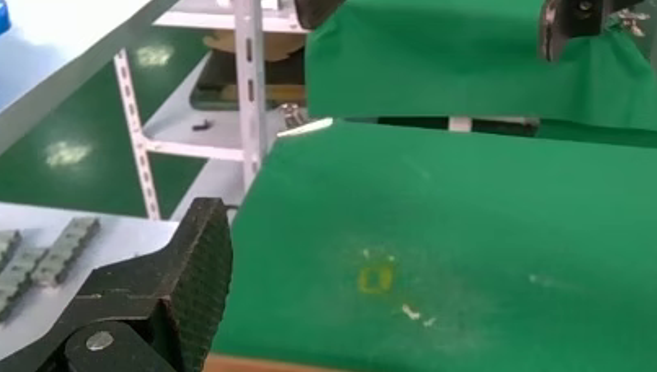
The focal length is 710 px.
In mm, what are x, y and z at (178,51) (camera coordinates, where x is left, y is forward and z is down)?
(622, 3060, -569)

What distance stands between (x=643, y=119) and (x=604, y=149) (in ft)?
1.71

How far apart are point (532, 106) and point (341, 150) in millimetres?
644

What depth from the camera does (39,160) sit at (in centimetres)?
243.4

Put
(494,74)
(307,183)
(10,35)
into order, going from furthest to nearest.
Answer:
(494,74) > (307,183) > (10,35)

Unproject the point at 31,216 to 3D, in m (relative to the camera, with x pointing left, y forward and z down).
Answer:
(0.383, 0.969, 0.039)

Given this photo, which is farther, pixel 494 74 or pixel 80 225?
pixel 494 74

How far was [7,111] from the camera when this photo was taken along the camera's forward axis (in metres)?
0.39

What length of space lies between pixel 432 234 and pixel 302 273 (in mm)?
142

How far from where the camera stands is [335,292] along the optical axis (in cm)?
66.1

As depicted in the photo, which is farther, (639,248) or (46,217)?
(46,217)

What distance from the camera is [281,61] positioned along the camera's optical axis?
78.51 inches

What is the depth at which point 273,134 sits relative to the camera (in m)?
1.75

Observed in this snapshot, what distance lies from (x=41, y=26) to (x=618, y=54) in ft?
3.53

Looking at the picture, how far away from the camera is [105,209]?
221.6 cm

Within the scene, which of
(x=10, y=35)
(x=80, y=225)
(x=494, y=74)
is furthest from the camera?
(x=494, y=74)

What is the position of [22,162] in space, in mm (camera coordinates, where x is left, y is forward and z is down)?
(995, 2436, -79)

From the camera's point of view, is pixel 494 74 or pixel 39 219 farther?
pixel 494 74

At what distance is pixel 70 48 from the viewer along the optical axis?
0.45 m

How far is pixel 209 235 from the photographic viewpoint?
0.14 m

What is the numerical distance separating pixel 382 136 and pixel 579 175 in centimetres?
24.4

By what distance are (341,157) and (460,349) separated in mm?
315

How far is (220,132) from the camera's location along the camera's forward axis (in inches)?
70.19
